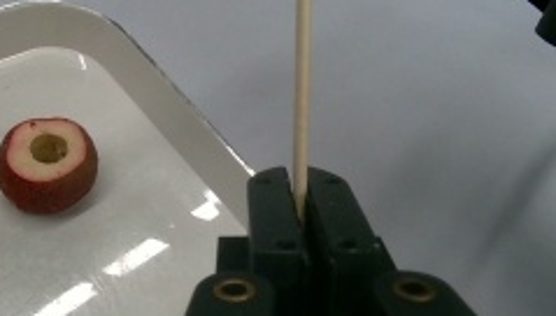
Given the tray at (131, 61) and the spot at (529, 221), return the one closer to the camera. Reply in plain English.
The tray at (131, 61).
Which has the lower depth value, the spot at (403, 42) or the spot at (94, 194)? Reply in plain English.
the spot at (94, 194)
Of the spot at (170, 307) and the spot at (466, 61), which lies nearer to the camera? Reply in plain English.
The spot at (170, 307) is closer.
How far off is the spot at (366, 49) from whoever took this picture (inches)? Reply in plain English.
It's about 11.4 in away.
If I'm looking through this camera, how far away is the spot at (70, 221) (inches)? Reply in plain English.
Its depth is about 6.4 in.
